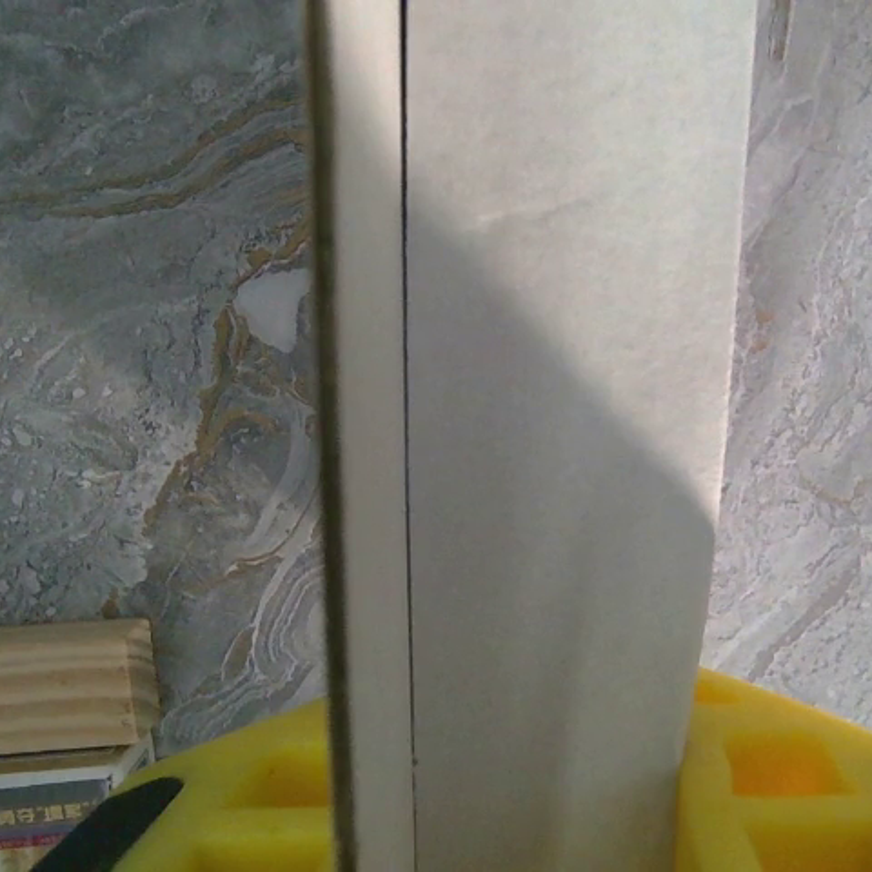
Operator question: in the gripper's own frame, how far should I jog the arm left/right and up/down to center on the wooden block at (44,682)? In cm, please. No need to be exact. You'd move 12 cm to the left and 6 cm down.
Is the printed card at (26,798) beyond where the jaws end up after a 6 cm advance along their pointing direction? no
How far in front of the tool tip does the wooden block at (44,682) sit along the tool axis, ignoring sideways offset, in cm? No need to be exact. 6 cm in the pointing direction.
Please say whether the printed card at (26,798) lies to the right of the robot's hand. no
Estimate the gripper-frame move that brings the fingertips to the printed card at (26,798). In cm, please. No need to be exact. The hand-frame displacement from the fingertips to the printed card at (26,798) is 12 cm to the left, 8 cm down and 5 cm forward.
